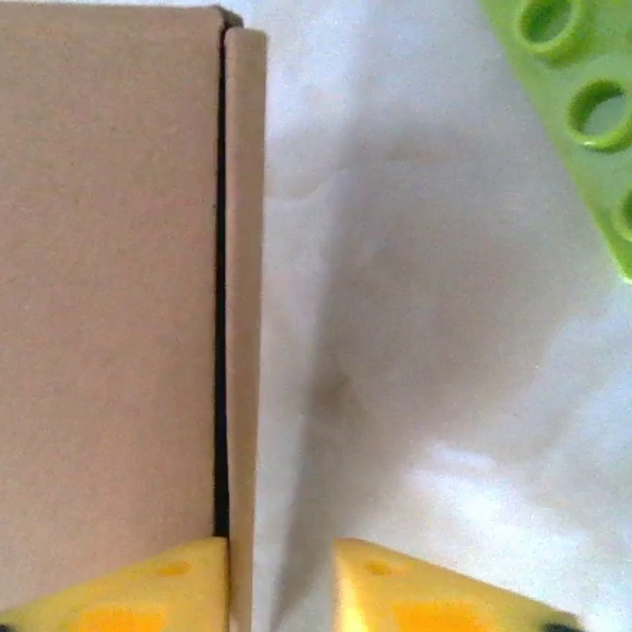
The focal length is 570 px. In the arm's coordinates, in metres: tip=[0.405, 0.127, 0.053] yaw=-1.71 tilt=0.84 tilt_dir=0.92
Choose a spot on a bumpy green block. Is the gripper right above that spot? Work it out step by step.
Bumpy green block: at (608, 130)
Where the gripper would land: (405, 506)
Gap right in the image ~ 0.039 m
Gap up in the image ~ 0.068 m
Image right, in the arm's axes = (cos(yaw), sin(yaw)) = (cos(-1.71), sin(-1.71)) = (-0.139, -0.990)
Image up, in the arm's axes = (-sin(yaw), cos(yaw)) = (0.990, -0.139)
Move = gap right * image right + gap up * image up = 0.039 * (-0.139, -0.990) + 0.068 * (0.990, -0.139) = (0.062, -0.048) m
Target = tip + move = (0.405, 0.127) + (0.062, -0.048) = (0.467, 0.079) m
Distance to move = sqrt(0.062**2 + (-0.048)**2) = 0.078 m
Lined up (within 0.02 m)? 0.078 >= 0.02, so no
